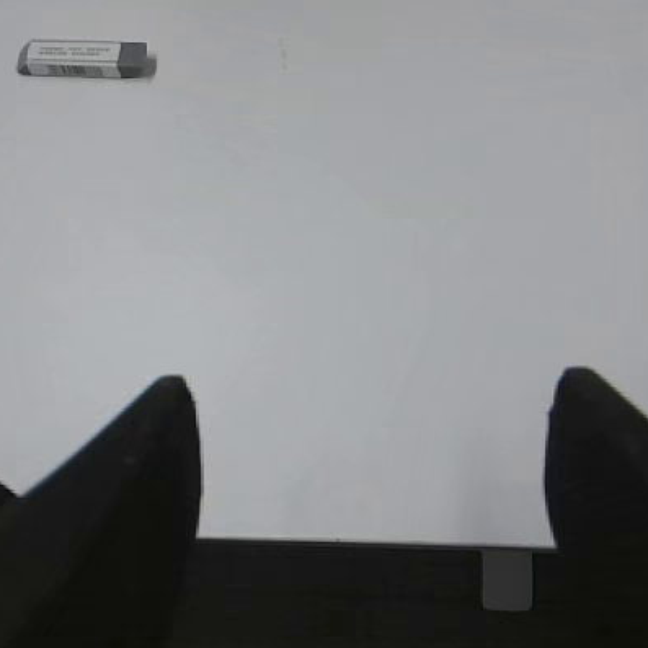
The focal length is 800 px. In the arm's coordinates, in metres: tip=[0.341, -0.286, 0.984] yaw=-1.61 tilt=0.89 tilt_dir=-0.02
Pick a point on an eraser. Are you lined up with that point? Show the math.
Eraser: pixel (43, 59)
Where the gripper would land, going straight down: (382, 571)
Gap right in the picture ≈ -0.160 m
Gap up in the picture ≈ 0.232 m
Picture right, in the arm's axes = (cos(yaw), sin(yaw)) = (cos(-1.61), sin(-1.61)) = (-0.039, -0.999)
Picture up, in the arm's axes = (-sin(yaw), cos(yaw)) = (0.999, -0.039)
Move = gap right · picture right + gap up · picture up = -0.160 · (-0.039, -0.999) + 0.232 · (0.999, -0.039) = (0.238, 0.151) m
New position = tip + move = (0.341, -0.286) + (0.238, 0.151) = (0.579, -0.135) m
Length of the move = √(0.238² + 0.151²) = 0.282 m
Lined up (within 0.02 m)? 0.282 ≥ 0.02, so no
